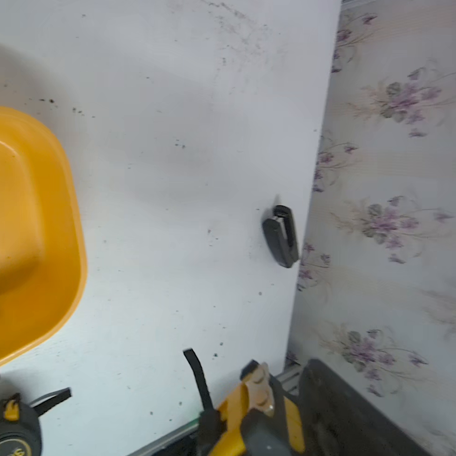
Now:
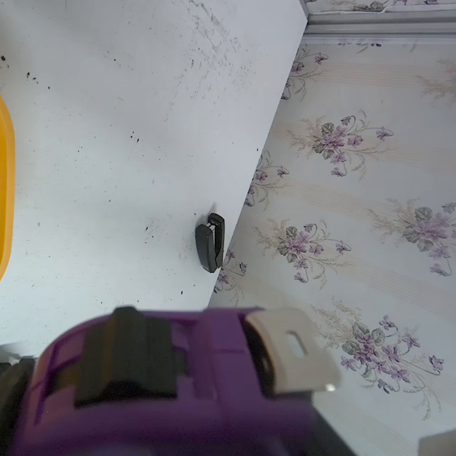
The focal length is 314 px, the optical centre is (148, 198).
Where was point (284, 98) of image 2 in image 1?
[335, 71]
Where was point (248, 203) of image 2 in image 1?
[317, 189]
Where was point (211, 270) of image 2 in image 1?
[288, 265]
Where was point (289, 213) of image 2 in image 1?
[368, 190]
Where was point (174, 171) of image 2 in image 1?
[227, 169]
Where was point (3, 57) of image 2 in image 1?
[52, 100]
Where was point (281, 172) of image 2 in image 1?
[349, 148]
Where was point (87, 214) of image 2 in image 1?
[147, 225]
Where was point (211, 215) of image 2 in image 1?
[277, 207]
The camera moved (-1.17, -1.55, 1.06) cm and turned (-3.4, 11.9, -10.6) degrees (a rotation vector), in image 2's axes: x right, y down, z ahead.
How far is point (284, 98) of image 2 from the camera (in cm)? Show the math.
In image 1: (335, 71)
Lens distortion: small, but non-square pixels can throw off triangulation
Depth by eye ≈ 70.6 cm
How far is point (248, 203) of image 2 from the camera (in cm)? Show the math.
In image 1: (317, 189)
Lens distortion: small
Without the rotation = (317, 189) rotated by (3.4, -11.9, 10.6) degrees = (241, 195)
Parallax in y = 195 - 203 = -8 px, too small to triangulate
Depth by eye ≈ 72.9 cm
